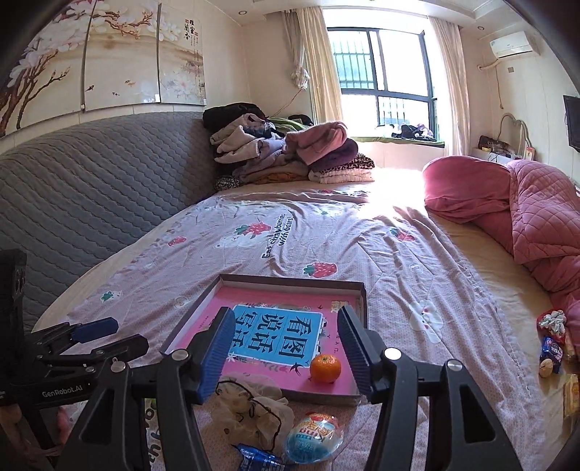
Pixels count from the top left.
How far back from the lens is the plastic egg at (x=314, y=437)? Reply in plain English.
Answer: The picture puts the plastic egg at (x=314, y=437) at a depth of 0.16 m.
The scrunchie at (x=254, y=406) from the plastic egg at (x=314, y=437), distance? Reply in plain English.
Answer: The 3D distance between the scrunchie at (x=254, y=406) and the plastic egg at (x=314, y=437) comes to 0.08 m.
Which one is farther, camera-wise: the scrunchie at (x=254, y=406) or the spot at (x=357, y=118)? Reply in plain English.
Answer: As for the scrunchie at (x=254, y=406) and the spot at (x=357, y=118), the farther away is the spot at (x=357, y=118).
